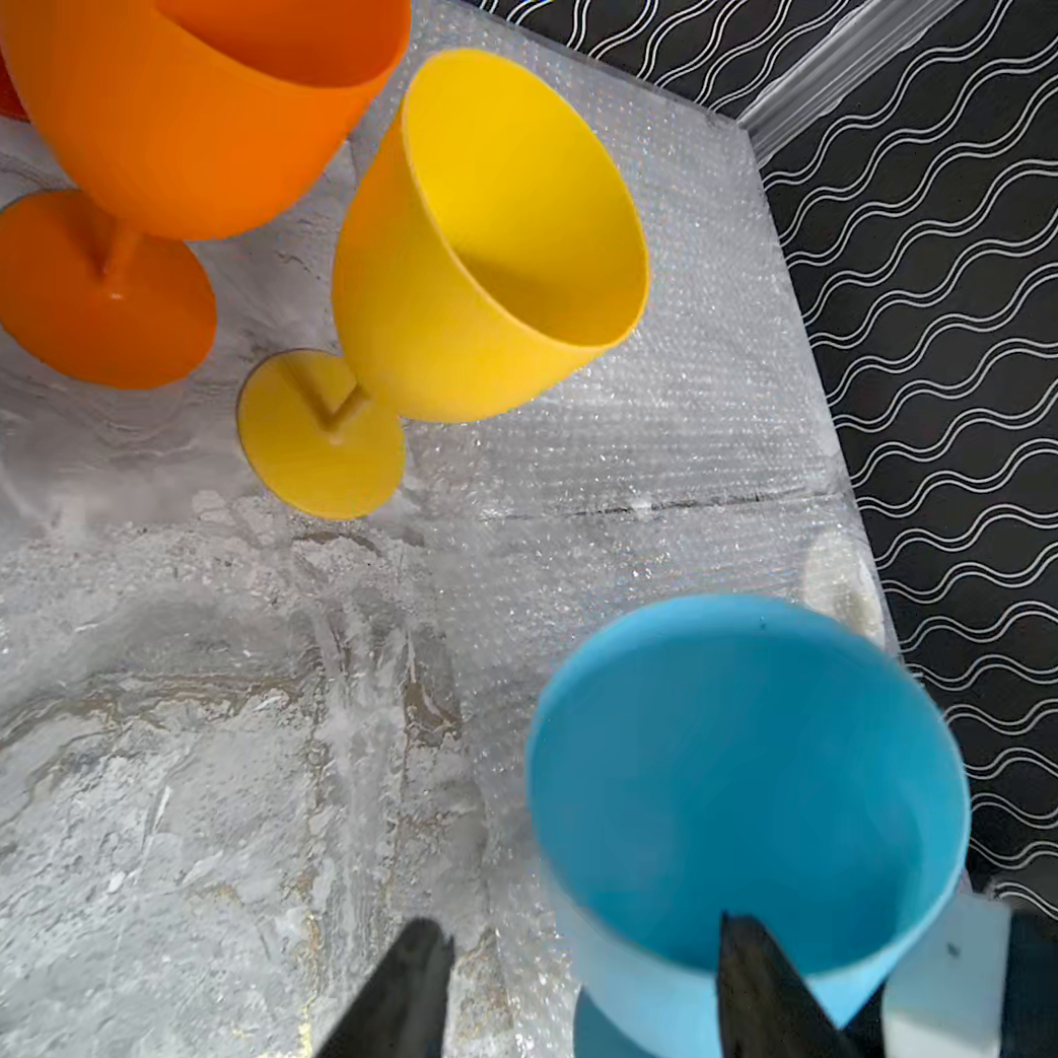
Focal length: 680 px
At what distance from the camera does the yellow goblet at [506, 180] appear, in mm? 218 mm
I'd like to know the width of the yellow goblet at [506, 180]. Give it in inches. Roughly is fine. 3 in
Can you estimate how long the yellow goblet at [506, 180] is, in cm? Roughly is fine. 18 cm
